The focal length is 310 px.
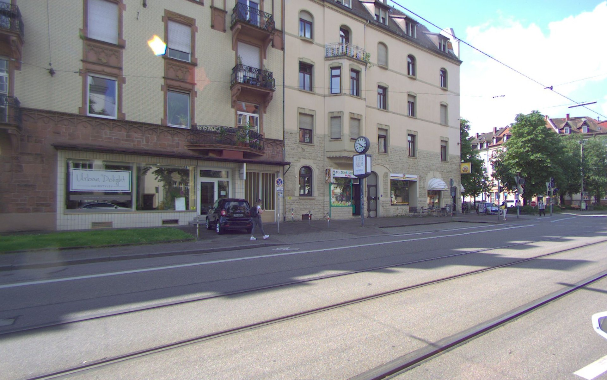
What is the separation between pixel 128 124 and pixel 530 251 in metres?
17.1

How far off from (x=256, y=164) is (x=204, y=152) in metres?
3.20

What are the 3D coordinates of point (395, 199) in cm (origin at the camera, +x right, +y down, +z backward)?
(769, 63, -2658)

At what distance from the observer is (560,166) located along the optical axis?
4467 centimetres

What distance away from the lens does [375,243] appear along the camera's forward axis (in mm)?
11055

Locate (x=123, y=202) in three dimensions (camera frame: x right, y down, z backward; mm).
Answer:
(-8871, 492, -15149)

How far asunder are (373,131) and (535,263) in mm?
19049

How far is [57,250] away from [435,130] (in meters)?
29.8

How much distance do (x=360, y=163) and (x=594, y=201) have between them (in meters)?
63.0

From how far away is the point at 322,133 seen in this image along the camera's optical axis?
72.4 ft

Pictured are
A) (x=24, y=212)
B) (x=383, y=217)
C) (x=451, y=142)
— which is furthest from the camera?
(x=451, y=142)

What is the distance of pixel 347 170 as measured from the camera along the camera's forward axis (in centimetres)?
2316

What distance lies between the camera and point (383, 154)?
25745 mm

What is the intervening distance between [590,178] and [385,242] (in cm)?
5855

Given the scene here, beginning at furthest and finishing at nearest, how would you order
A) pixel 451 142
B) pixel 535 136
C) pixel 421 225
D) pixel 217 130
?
pixel 535 136, pixel 451 142, pixel 421 225, pixel 217 130

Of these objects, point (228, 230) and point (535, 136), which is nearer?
point (228, 230)

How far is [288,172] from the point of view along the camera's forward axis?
20.5 m

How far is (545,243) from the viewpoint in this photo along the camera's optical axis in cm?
1051

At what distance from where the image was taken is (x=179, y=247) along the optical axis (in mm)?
10131

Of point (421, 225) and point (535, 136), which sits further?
point (535, 136)

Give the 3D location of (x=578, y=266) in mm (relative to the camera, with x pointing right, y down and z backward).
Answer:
(6069, 1580, -6930)

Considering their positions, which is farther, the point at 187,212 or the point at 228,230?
the point at 187,212

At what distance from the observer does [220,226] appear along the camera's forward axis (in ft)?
44.4
